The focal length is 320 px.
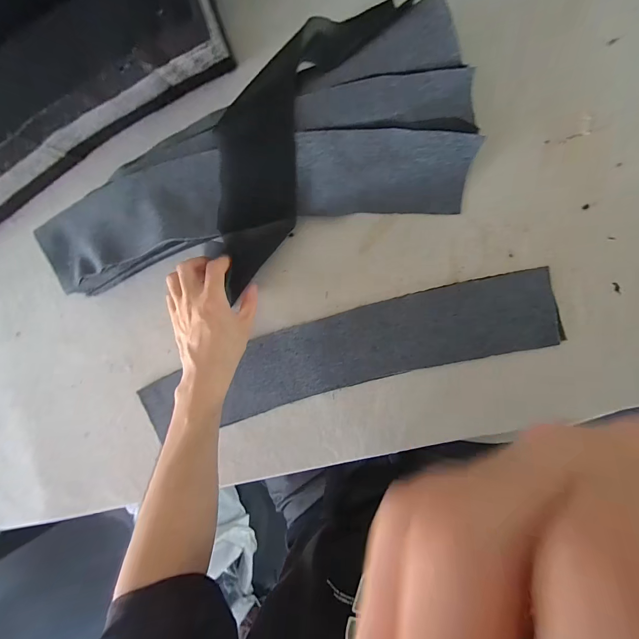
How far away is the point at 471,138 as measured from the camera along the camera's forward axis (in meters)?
0.303

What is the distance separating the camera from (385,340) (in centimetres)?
37.0

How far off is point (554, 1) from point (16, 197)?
0.690 m

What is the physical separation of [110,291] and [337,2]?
0.448m

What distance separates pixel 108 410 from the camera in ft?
1.443

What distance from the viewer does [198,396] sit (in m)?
0.321

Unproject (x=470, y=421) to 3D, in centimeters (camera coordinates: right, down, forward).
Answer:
(17.0, 11.3, 35.0)

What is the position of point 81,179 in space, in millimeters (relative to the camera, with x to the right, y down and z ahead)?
(-320, -190, 434)

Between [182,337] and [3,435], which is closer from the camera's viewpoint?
[182,337]

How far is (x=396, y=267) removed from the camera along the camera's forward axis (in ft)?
1.193

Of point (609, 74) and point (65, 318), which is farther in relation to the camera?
point (65, 318)

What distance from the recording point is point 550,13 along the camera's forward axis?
1.059 feet

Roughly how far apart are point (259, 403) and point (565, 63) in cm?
52.0

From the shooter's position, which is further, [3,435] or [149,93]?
[3,435]

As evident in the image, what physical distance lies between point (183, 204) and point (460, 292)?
0.319 m

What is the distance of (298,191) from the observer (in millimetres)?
345

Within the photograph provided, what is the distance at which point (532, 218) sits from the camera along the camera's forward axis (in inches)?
13.12

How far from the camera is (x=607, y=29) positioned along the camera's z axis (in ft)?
1.017

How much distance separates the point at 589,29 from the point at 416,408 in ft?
1.477

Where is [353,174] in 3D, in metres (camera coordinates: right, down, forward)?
(0.038, -0.157, 0.334)

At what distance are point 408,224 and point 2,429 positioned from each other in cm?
62.8
